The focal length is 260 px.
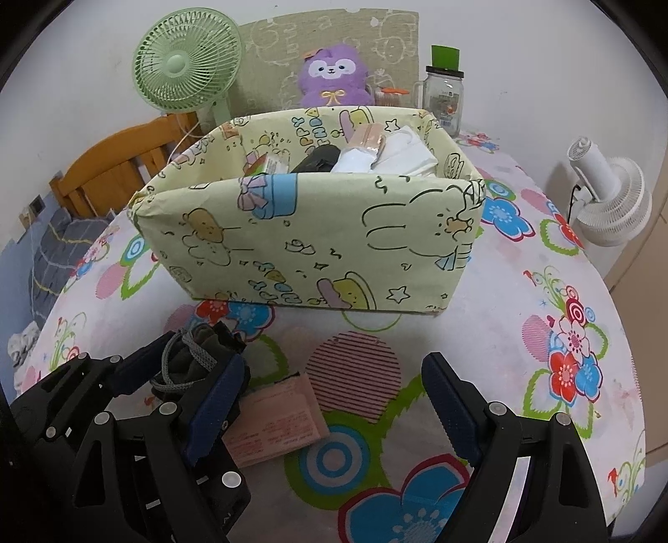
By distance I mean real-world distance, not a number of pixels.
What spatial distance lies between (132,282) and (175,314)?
0.093 meters

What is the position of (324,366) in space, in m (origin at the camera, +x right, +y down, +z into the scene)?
(-0.005, 0.048, 0.148)

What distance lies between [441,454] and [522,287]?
145 mm

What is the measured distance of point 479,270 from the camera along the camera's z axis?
182 mm

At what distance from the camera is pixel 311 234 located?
0.117 m

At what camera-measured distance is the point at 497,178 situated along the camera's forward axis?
0.285 m

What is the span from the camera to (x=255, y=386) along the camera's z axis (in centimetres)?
14.2

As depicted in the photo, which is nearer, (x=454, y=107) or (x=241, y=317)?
(x=241, y=317)

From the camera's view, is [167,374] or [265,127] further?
[265,127]

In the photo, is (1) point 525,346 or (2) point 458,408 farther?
(1) point 525,346

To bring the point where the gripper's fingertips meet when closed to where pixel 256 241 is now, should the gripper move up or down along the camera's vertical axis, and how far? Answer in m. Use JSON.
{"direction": "up", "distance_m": 0.059}

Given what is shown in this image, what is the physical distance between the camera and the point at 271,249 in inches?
5.08

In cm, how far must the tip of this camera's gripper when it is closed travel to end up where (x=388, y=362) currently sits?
3.8

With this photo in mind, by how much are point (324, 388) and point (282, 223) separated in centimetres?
9.3

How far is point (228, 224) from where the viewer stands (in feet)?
0.375

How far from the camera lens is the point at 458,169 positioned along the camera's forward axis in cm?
10.8

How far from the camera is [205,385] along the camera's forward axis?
0.271 feet

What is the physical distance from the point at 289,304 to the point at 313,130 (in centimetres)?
15.9

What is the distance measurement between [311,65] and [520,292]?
0.516m

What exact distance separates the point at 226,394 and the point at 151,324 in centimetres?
13.8

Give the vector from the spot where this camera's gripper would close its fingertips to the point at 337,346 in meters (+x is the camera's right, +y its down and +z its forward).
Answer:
(0.002, 0.001, 0.026)

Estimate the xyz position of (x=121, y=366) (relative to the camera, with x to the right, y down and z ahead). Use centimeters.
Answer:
(-11.1, 4.2, 9.7)

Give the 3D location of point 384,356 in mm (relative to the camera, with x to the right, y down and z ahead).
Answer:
(32, 42, 148)

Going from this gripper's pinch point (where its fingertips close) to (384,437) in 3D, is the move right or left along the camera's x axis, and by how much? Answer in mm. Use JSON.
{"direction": "right", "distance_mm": 27}

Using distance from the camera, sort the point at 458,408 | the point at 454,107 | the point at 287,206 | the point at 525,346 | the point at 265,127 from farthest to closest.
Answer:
the point at 454,107 > the point at 265,127 > the point at 525,346 > the point at 287,206 > the point at 458,408

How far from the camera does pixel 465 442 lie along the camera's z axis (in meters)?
0.065

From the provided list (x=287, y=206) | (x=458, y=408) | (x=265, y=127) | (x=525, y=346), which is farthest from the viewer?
(x=265, y=127)
